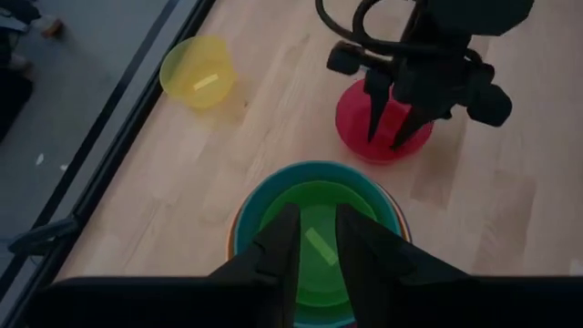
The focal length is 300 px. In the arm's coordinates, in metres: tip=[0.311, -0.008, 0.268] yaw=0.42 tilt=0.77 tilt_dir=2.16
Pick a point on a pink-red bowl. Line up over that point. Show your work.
Pink-red bowl: at (359, 123)
Spot straight below the gripper: (340, 270)
Offset right in the picture ≈ 0.038 m
Offset up in the picture ≈ 0.188 m
Picture right, in the arm's axes = (cos(yaw), sin(yaw)) = (cos(0.42), sin(0.42)) = (0.913, 0.408)
Picture up, in the arm's axes = (-sin(yaw), cos(yaw)) = (-0.408, 0.913)
Move = offset right × picture right + offset up × picture up = 0.038 × (0.913, 0.408) + 0.188 × (-0.408, 0.913) = (-0.042, 0.187) m
Target = tip + move = (0.311, -0.008) + (-0.042, 0.187) = (0.269, 0.179) m
Length of the move = √((-0.042)² + 0.187²) = 0.192 m
Already lined up (within 0.02 m)? 0.192 ≥ 0.02, so no
